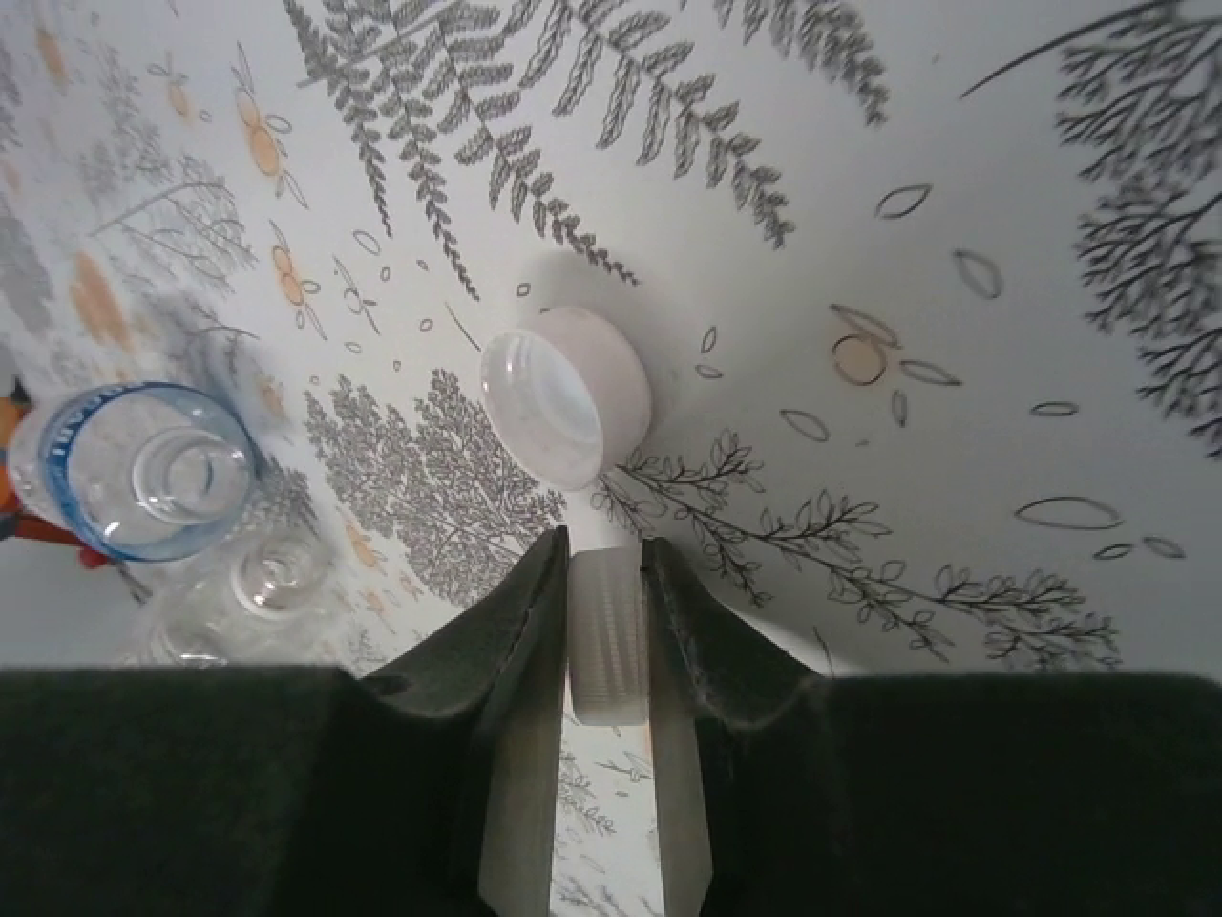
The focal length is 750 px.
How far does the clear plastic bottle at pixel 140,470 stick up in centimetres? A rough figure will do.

6 centimeters

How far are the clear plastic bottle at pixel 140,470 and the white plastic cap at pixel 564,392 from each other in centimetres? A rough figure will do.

17 centimeters

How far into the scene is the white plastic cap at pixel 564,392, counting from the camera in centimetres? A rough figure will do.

14 centimeters

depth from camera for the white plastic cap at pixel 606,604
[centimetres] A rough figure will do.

14 centimeters

